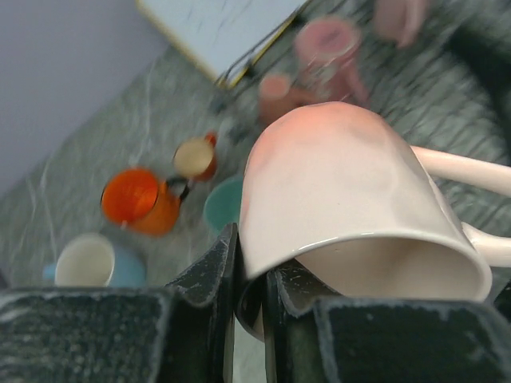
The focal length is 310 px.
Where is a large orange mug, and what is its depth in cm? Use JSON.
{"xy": [139, 203], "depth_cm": 51.3}
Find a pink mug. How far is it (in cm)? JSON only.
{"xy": [398, 20], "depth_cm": 50.1}
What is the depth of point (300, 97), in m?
0.457
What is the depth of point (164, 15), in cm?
51.6
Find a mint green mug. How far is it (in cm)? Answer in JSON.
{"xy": [222, 205], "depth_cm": 46.6}
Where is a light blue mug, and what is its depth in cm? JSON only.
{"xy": [91, 261], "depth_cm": 44.6}
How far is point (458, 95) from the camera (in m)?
0.496
